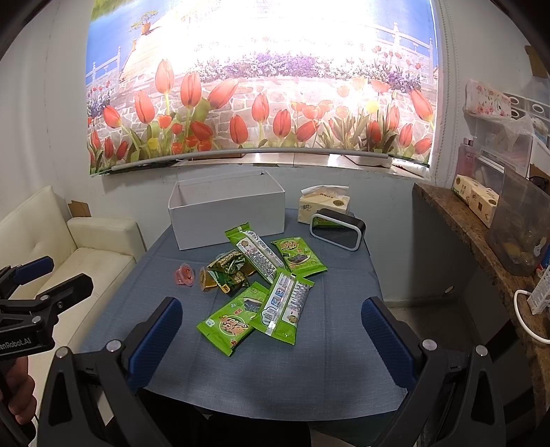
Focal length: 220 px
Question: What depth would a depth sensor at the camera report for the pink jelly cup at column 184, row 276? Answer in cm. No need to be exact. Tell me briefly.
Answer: Around 41cm.

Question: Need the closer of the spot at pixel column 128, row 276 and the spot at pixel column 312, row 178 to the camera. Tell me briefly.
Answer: The spot at pixel column 128, row 276.

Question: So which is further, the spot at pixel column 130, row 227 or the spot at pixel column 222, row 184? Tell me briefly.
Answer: The spot at pixel column 130, row 227 sits farther back.

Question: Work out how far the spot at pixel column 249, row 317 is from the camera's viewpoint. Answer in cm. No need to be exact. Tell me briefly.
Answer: Roughly 34cm.

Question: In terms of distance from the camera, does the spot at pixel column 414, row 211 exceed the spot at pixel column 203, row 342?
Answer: yep

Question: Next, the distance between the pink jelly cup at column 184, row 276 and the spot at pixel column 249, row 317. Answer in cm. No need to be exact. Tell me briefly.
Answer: Best guess: 17cm.

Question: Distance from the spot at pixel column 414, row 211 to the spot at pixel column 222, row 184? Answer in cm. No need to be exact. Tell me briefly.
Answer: Just about 74cm.

